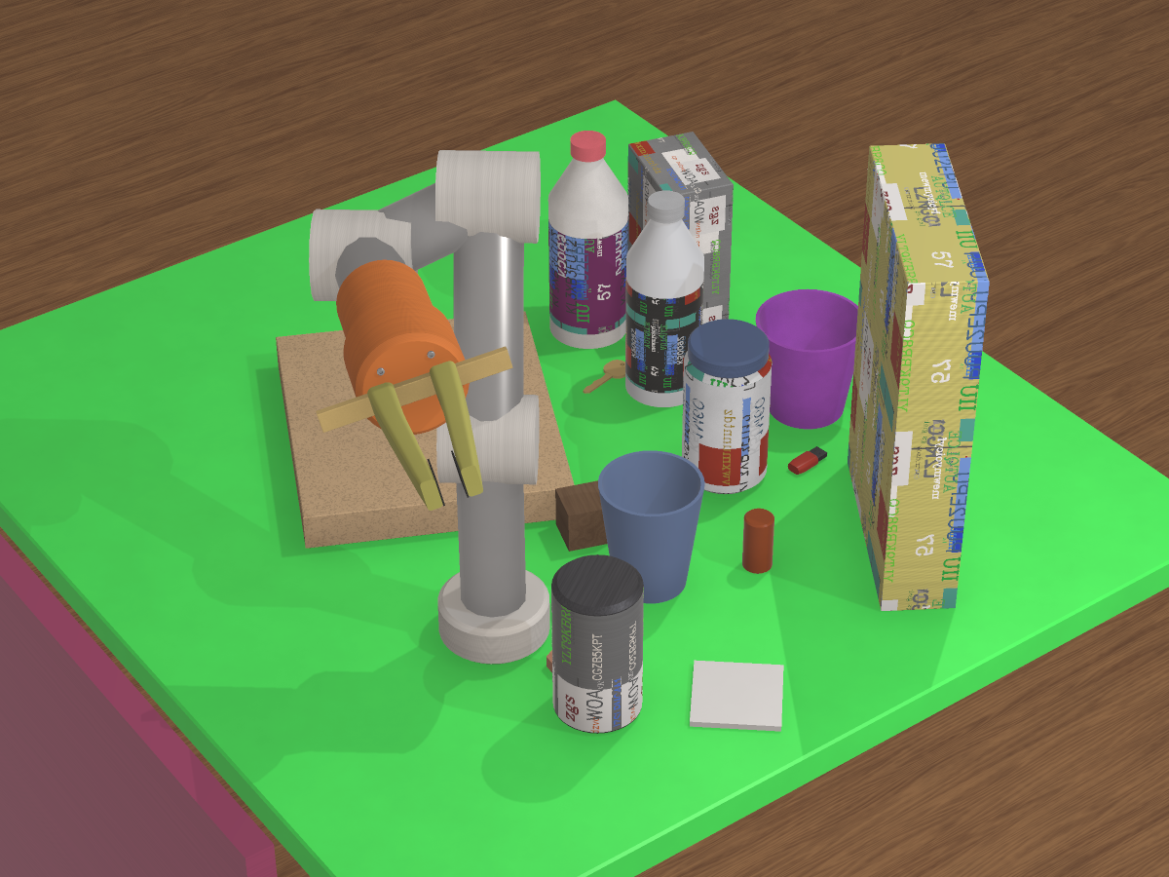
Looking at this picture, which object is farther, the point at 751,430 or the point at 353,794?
the point at 751,430

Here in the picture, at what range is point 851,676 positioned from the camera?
2.047m

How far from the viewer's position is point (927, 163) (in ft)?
6.724

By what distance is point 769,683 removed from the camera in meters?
2.034

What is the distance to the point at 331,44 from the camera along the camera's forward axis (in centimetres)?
471.1

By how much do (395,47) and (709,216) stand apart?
2.471 m

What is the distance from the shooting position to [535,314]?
242.8cm

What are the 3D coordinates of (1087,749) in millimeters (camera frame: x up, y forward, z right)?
(-378, 3314, 611)

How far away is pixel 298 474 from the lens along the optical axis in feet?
7.195

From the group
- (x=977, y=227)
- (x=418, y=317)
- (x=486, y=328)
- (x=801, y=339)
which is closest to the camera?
(x=418, y=317)

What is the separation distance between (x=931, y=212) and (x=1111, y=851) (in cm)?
139.6

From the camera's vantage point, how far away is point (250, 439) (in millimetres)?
2283

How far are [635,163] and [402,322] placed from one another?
0.636 m

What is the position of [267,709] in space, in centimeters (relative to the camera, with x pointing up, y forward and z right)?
(-20.1, 202.0, -23.5)

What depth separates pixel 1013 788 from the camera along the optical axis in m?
3.261

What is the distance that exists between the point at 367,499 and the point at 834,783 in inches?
49.33

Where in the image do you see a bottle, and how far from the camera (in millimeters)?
(661, 302), 2252 millimeters

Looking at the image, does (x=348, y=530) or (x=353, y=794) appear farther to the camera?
(x=348, y=530)

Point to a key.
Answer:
(610, 372)
